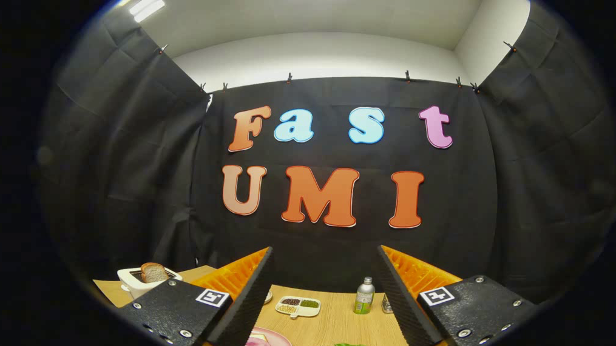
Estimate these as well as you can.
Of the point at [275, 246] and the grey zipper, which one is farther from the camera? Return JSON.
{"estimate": null}

Find the white divided dish. Give the pixel, then the depth in inches. Return JSON.
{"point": [298, 305], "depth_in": 24}

Depth comparison between the point at [167, 207] and the point at [391, 29]: which is farther? Return JSON.
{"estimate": "point at [391, 29]"}

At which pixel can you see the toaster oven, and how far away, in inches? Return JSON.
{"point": null, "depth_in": null}

